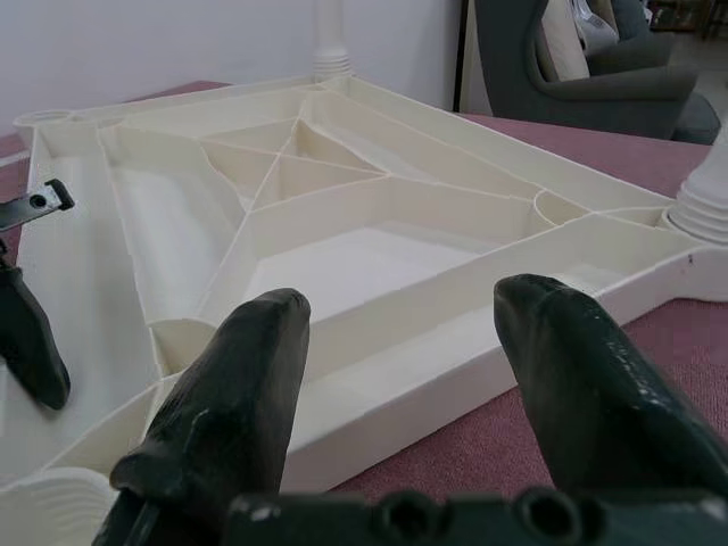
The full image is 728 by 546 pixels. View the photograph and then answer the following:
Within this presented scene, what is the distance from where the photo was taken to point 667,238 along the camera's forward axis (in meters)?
0.19

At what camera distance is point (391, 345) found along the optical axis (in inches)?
6.46

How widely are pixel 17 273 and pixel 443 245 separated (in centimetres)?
18.0

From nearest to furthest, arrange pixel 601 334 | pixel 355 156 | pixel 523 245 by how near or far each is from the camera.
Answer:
1. pixel 601 334
2. pixel 523 245
3. pixel 355 156

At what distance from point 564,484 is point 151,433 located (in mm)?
63

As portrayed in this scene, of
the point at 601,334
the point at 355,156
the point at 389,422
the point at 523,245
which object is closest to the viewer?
the point at 601,334

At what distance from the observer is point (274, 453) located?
0.232 feet

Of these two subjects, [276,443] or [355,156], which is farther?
[355,156]

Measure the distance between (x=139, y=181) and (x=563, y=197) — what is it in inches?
10.81

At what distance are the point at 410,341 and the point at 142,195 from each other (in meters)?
0.22

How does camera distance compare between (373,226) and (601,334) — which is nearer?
(601,334)

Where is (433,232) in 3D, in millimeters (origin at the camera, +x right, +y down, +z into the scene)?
(35, -17, 242)

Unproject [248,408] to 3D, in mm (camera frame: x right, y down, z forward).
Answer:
(-16, 19, 62)

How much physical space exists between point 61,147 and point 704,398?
425 millimetres

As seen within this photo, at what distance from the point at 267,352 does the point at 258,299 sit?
0.057 feet

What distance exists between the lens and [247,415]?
6.1cm

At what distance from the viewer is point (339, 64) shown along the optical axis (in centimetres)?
43.5

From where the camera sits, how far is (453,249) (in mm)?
227

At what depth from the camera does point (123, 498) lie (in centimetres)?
5.7

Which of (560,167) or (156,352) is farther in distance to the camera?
(560,167)

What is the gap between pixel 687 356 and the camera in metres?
0.18

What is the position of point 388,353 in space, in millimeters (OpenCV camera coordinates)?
(8, 31, 162)

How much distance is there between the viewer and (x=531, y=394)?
0.08 meters
